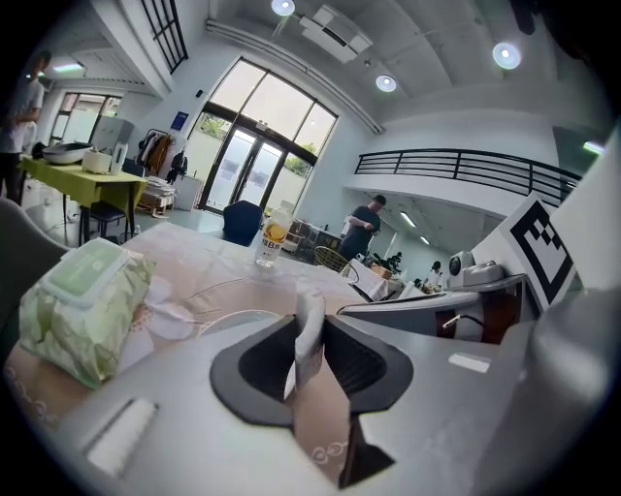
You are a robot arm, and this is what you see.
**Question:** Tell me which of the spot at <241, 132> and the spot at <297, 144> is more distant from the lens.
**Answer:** The spot at <297, 144>.

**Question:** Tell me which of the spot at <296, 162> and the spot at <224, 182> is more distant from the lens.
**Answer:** The spot at <296, 162>.

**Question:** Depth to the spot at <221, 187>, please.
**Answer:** ~2.66 m.

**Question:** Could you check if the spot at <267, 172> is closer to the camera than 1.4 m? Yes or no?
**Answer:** No.

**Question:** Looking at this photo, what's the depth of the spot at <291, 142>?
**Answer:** ~2.82 m.

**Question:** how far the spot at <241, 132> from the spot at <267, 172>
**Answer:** ~1.05 m.

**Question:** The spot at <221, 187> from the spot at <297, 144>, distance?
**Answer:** ~1.89 m.

